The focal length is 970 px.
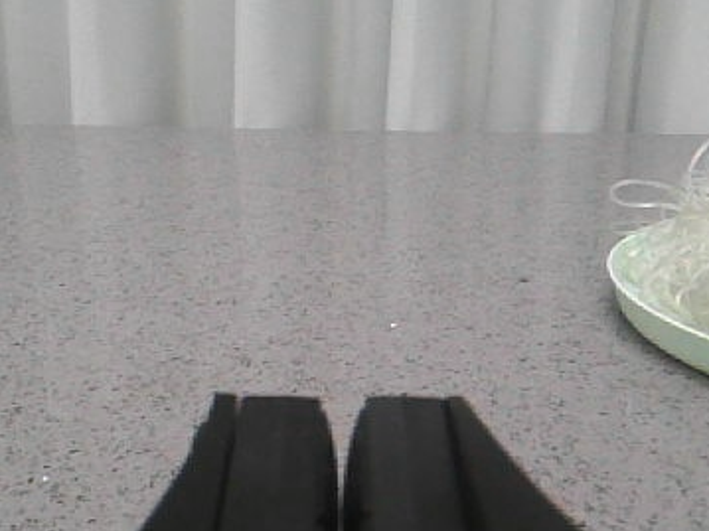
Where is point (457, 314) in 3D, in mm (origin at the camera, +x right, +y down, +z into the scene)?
(46, 22, 436)

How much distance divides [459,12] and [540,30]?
69 mm

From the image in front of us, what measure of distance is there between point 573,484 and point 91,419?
0.167 m

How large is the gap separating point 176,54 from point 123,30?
0.047 meters

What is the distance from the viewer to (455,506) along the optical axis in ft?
0.314

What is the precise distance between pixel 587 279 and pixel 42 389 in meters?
0.262

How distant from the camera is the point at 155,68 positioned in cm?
80.1

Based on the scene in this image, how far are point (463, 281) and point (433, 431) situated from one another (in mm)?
368

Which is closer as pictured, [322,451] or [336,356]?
[322,451]

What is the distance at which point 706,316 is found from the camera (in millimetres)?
376

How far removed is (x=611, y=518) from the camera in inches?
11.56

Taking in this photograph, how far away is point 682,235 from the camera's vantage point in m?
0.391

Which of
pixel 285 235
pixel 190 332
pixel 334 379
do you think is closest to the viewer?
pixel 334 379

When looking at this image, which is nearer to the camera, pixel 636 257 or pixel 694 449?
pixel 694 449

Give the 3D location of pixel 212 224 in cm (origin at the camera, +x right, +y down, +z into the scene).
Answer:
(-8.2, -2.4, 55.7)

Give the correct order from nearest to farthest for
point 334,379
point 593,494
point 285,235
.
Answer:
point 593,494, point 334,379, point 285,235

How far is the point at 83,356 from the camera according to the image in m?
0.392

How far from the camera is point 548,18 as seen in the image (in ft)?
2.563

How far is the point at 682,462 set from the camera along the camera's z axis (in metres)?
0.324

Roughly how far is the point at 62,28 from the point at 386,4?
0.263 metres

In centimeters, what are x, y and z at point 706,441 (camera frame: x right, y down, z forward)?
(12.0, 6.0, 33.6)

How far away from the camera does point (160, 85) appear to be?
0.806 metres

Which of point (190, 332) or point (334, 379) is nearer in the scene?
point (334, 379)
